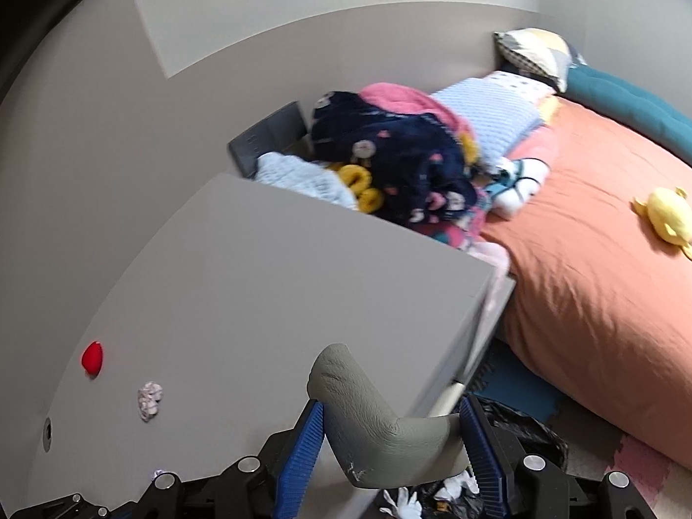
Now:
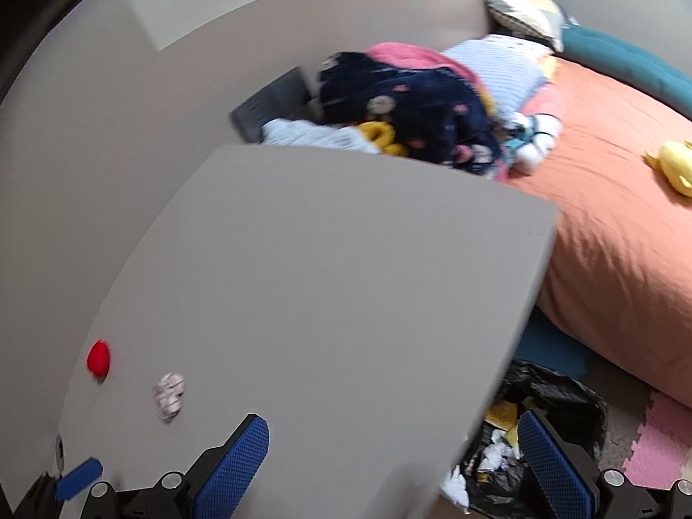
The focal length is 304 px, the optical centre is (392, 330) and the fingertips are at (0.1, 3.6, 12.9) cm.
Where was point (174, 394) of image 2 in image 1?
[153, 399]
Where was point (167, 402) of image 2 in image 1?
[147, 405]
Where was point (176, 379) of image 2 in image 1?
[156, 387]
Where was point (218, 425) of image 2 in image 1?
[187, 430]
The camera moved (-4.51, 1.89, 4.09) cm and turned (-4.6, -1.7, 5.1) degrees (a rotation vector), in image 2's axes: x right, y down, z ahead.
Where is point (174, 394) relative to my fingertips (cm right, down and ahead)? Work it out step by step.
In image 1: (153, 399)
Lens distortion: too large to triangulate
Depth by eye ≈ 20.4 cm
Right of the camera ≈ -18.5 cm
Down from the camera ≈ 5.4 cm
From the fingertips = (right, down, depth) − fingertips = (-18.5, 5.4, 20.4) − (0.1, 3.6, 12.9) = (-18.6, 1.8, 7.5) cm
Between the fingers? no
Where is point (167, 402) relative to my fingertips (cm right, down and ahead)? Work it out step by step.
In image 1: (147, 405)
Lens distortion: too large to triangulate
Depth by eye ≈ 19.7 cm
Right of the camera ≈ -18.8 cm
Down from the camera ≈ 6.0 cm
From the fingertips = (right, down, depth) − fingertips = (-18.8, 6.0, 19.7) − (0.1, 3.6, 12.9) = (-18.9, 2.4, 6.8) cm
Between the fingers? no
